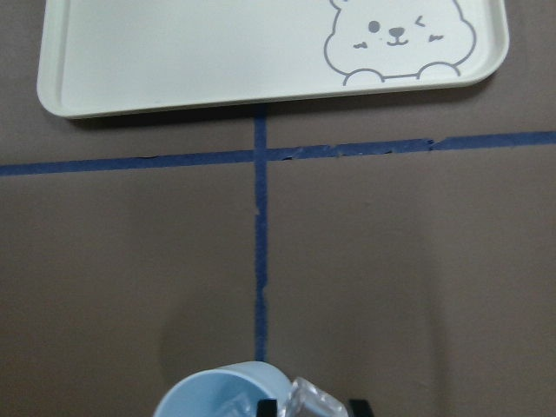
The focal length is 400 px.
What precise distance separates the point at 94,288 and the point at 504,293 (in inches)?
11.80

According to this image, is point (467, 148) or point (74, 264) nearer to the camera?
point (467, 148)

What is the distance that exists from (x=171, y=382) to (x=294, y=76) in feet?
0.82

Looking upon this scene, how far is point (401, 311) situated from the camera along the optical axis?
0.903 feet

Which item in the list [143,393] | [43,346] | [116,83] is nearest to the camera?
[143,393]

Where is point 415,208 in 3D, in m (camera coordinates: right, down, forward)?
(0.097, 0.001, 0.286)

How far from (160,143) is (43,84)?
0.12 m

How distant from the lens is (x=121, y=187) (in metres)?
0.33

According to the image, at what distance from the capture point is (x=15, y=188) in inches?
13.59

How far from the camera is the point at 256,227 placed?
0.994 ft

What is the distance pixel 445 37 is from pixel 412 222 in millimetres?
144

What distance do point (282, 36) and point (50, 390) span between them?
1.090ft

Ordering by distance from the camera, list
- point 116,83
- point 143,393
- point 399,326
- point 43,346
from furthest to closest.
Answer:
1. point 116,83
2. point 43,346
3. point 143,393
4. point 399,326

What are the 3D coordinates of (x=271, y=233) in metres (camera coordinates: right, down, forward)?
(-0.006, 0.019, 0.300)

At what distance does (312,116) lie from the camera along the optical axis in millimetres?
311

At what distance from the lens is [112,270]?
0.32 metres

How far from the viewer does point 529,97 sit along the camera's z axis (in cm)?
28.6

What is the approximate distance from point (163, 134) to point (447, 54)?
0.23 m

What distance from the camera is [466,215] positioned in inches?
10.99

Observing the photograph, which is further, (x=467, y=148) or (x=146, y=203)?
(x=146, y=203)

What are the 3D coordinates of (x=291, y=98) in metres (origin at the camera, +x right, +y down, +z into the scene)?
(0.009, -0.083, 0.307)

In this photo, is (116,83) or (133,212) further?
(116,83)

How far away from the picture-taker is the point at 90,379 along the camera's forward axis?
0.30 m
